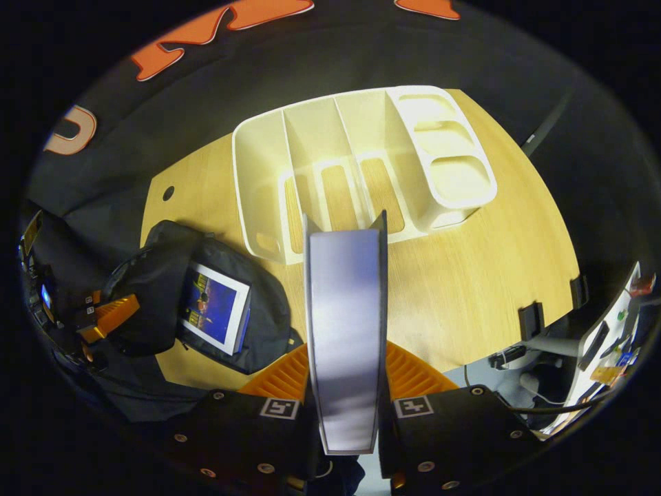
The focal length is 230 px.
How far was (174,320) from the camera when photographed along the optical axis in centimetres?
33.6

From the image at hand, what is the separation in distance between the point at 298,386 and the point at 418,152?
27.9cm

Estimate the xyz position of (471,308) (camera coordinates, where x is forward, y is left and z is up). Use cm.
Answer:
(30.9, -24.1, -11.6)

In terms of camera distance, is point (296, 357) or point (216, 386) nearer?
point (296, 357)

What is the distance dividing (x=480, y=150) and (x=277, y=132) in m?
0.303

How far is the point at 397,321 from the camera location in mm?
336

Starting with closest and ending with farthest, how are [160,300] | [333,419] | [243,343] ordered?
[333,419], [160,300], [243,343]

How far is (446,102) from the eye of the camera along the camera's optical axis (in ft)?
0.734

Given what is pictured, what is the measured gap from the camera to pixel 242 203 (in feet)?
0.931

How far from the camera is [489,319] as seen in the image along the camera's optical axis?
29.7cm

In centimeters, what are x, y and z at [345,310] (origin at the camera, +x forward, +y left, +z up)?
(10.3, -0.7, -3.4)

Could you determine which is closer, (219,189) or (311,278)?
(311,278)

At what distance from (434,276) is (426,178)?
0.193 m

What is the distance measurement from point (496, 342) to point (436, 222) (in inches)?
11.15

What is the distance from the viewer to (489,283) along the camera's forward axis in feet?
1.021

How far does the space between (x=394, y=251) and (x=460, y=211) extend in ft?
0.479

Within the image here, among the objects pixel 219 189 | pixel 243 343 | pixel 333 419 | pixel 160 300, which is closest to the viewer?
pixel 333 419

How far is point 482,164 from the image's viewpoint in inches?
8.39

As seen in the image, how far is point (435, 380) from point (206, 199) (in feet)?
1.990

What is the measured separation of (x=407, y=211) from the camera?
36.4 cm

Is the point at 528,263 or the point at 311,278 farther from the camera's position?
the point at 528,263

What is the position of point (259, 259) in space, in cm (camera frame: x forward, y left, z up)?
(42.1, 14.1, -2.5)

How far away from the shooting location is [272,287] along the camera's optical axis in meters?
0.382
